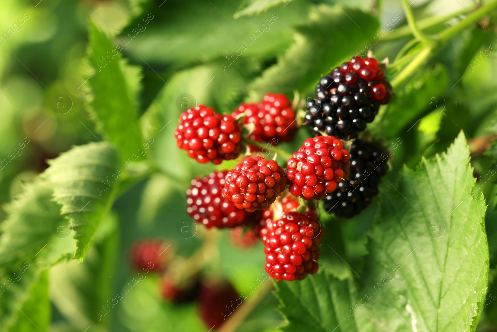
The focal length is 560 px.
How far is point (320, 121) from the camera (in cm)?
14.3
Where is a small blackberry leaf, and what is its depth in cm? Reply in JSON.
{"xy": [113, 95], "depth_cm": 19.1}
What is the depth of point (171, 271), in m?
0.25
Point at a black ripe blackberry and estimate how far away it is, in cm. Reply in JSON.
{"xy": [348, 98], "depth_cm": 13.8}
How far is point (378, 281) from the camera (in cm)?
15.1
